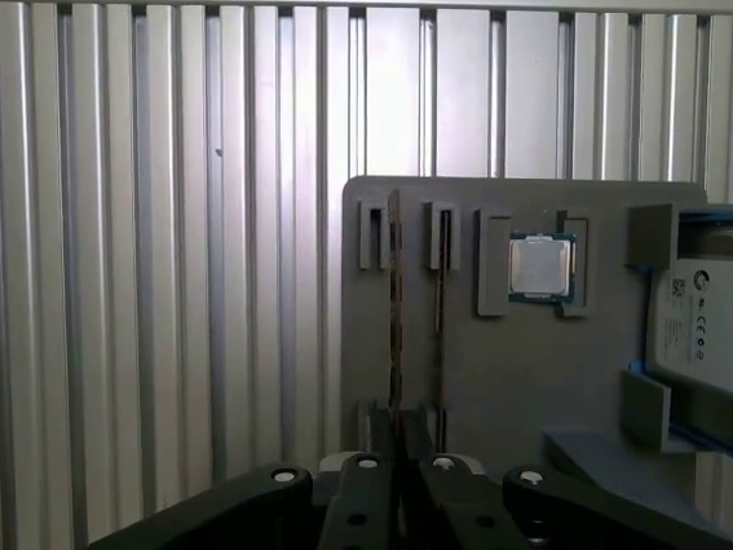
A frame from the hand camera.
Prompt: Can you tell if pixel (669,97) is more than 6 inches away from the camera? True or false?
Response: true

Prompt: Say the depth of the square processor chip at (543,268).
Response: I'd say 10.8 inches.

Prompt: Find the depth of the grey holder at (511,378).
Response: 11.3 inches, roughly.

